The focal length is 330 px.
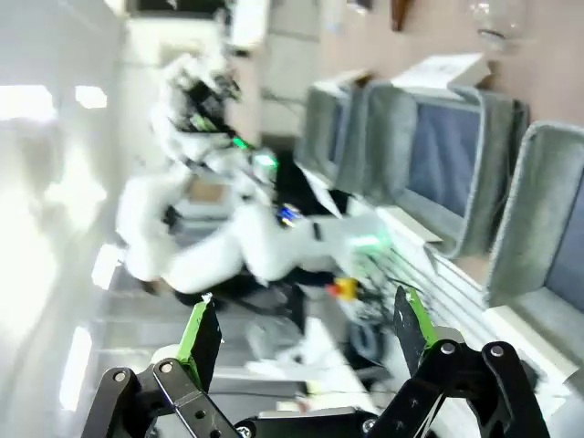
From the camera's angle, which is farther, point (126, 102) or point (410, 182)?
point (126, 102)

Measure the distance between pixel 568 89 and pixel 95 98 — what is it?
4693 mm

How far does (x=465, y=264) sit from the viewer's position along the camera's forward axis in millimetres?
460

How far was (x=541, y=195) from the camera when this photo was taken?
11.79 inches

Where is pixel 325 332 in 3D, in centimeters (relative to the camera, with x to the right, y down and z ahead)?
(9.9, 36.9, 109.4)

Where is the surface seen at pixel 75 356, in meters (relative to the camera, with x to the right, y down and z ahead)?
(-2.038, 1.212, 2.407)

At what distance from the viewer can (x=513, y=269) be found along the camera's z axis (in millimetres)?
327

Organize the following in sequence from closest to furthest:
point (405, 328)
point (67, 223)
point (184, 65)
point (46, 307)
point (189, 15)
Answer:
1. point (405, 328)
2. point (184, 65)
3. point (46, 307)
4. point (67, 223)
5. point (189, 15)

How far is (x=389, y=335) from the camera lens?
889 millimetres

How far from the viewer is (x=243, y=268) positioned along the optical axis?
0.836 m

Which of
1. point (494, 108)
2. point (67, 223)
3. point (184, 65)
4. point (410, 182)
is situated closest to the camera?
point (494, 108)

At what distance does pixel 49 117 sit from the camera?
235.7 centimetres

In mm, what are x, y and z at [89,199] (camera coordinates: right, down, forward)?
(-2458, -304, 3415)

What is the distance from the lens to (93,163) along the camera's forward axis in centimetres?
358.4

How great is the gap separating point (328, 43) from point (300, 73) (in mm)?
1229

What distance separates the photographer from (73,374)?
2.247 metres

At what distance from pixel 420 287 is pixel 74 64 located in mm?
3949

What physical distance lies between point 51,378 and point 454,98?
2892mm

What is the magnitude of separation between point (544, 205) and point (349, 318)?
2.796 feet

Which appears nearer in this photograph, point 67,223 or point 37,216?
point 37,216

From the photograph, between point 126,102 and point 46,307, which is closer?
point 46,307

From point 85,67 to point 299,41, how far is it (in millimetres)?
2978

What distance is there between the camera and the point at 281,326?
9.111 ft
